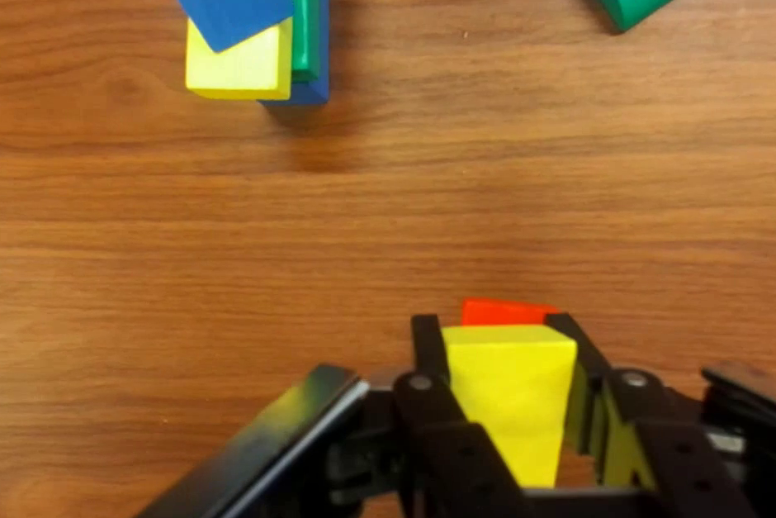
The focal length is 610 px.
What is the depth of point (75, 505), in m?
0.296
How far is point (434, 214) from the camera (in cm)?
25.4
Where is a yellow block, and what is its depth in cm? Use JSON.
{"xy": [241, 73], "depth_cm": 19.2}
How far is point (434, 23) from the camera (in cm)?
24.5
